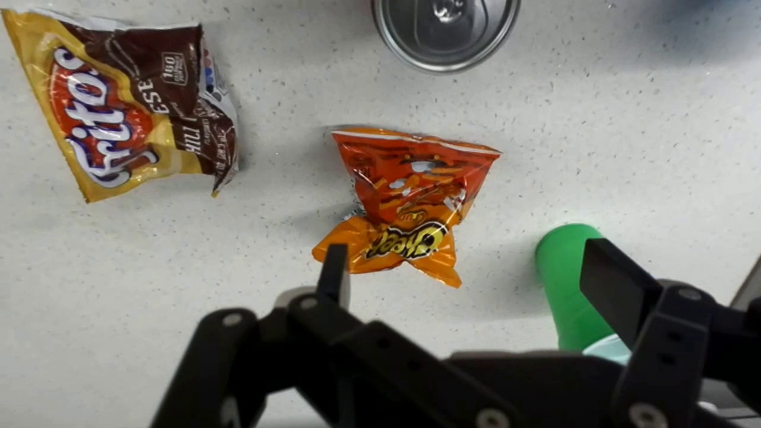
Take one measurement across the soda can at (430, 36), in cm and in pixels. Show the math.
True span ≈ 4.9 cm
Edge pixels: (380, 36), (507, 36)
Span in the image = 507 − 380 = 127 px
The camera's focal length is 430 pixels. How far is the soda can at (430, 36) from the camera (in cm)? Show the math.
Depth = focal length × true span ÷ span in the image = 430 × 4.9 ÷ 127 = 16.6 cm
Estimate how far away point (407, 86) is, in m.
0.285
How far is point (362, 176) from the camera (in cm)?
27.6
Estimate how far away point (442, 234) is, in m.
0.289
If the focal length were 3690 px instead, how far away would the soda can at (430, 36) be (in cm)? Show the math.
Depth = focal length × true span ÷ span in the image = 3690 × 4.9 ÷ 127 = 142.4 cm
